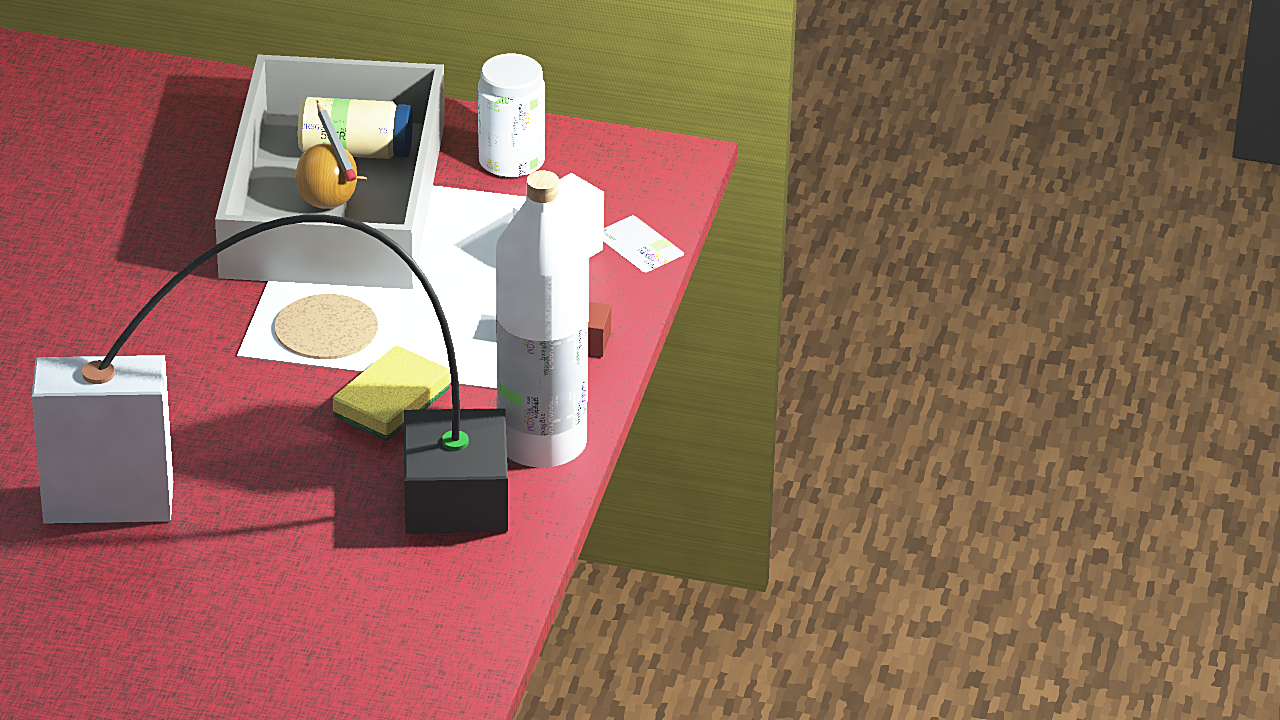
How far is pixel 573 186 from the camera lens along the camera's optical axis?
169.04 inches

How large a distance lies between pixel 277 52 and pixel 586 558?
2.583 feet

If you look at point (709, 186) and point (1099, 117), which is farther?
point (1099, 117)

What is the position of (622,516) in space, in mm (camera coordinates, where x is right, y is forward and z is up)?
(-22, 5165, -193)

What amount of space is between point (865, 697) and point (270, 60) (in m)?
1.137

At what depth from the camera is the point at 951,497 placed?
533.4 cm

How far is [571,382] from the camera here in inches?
157.72

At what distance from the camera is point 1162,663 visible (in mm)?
5092

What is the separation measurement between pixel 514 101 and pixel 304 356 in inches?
15.15

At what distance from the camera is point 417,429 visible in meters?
3.990

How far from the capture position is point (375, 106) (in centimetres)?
442.0

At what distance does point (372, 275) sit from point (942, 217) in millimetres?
1696

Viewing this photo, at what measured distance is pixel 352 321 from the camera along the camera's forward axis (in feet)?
13.859

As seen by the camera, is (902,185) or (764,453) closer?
(764,453)

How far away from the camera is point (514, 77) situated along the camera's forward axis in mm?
4375

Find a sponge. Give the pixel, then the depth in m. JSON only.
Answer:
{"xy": [390, 392], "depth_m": 4.100}

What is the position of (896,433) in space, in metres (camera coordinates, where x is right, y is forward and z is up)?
(0.333, 5.434, -0.095)

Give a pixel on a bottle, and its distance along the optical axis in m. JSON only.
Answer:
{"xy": [542, 328], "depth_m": 3.952}

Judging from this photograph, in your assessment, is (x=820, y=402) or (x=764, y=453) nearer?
(x=764, y=453)
